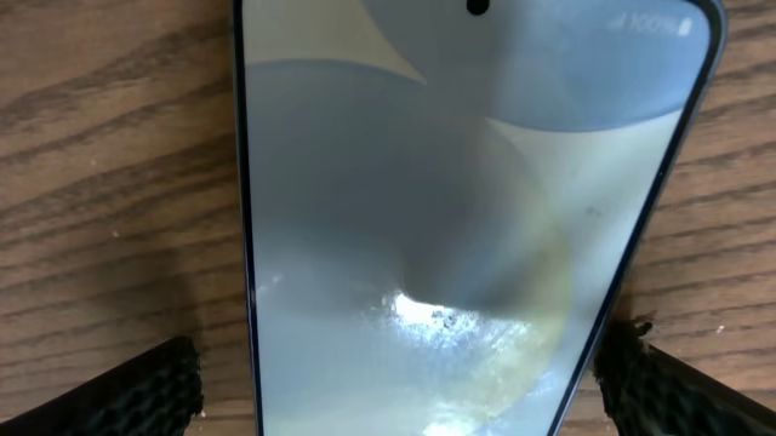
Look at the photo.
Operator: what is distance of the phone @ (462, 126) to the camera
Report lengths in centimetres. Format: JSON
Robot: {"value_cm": 6.6}
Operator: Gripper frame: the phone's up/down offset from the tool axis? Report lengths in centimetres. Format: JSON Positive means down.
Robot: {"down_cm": -5.7}
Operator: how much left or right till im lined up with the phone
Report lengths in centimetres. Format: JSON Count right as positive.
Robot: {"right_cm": 1.3}
